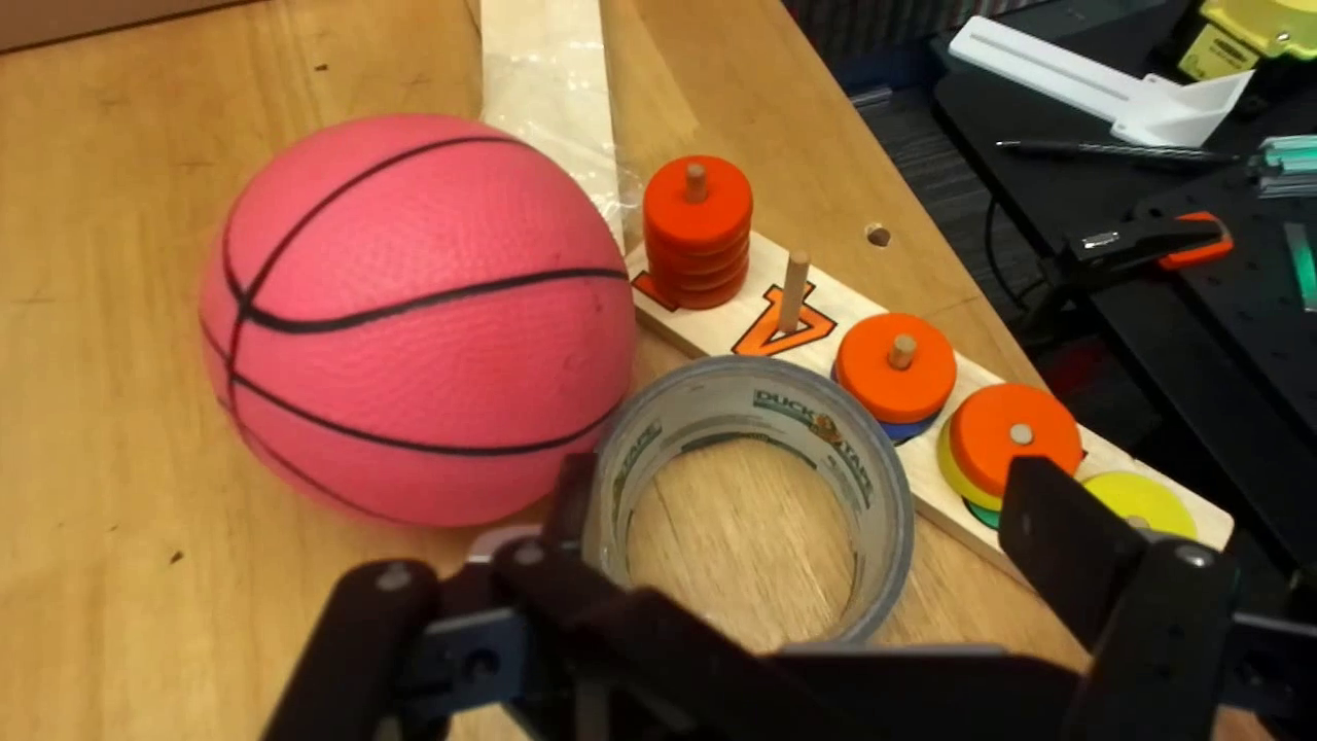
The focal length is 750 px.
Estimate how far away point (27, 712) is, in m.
0.24
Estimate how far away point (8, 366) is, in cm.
29.9
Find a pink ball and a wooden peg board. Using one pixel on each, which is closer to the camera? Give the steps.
Pink ball: at (421, 319), depth ≈ 16.6 cm
Wooden peg board: at (930, 472), depth ≈ 24.3 cm
Comparison: 16.6 < 24.3
Answer: pink ball
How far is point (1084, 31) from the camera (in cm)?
53.4
